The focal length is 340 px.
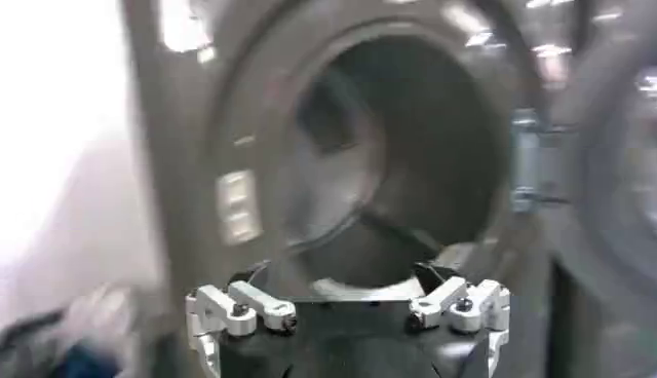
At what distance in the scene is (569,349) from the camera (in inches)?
22.45

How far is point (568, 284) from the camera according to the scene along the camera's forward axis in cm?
56.1
